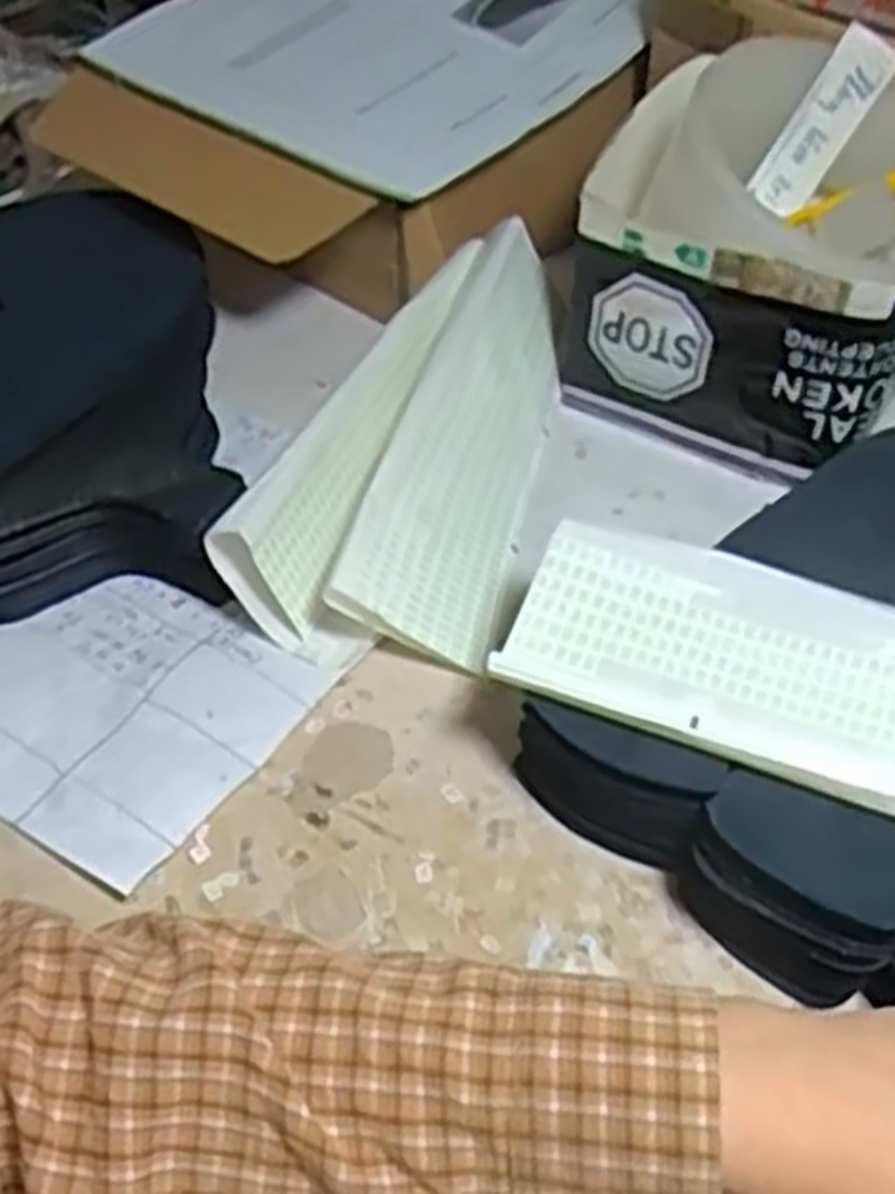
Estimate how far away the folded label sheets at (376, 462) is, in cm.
48.9
